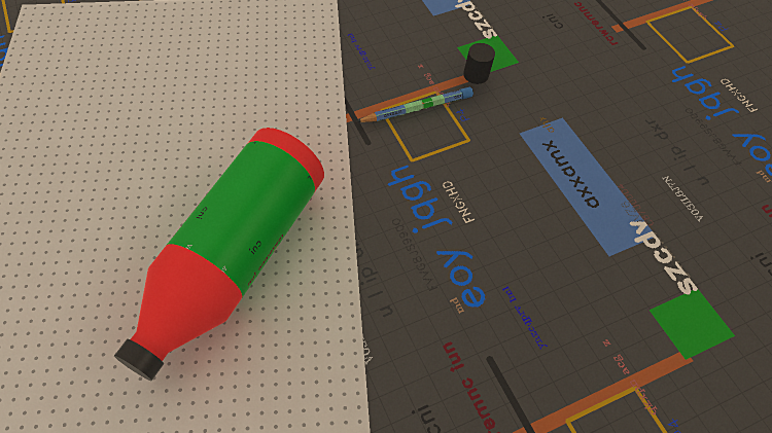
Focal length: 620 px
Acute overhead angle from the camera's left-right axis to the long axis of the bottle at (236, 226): 63 degrees
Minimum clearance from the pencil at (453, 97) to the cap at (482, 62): 0.5 inches
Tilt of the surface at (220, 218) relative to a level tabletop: 1 degree
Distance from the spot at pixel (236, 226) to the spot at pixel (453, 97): 10.0 inches
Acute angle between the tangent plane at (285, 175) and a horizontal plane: 34 degrees
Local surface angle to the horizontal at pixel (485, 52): 0 degrees
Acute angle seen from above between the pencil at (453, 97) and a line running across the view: 21 degrees
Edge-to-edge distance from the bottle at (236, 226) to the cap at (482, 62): 7.4 inches
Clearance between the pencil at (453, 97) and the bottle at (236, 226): 3.2 inches
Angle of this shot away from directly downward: 31 degrees
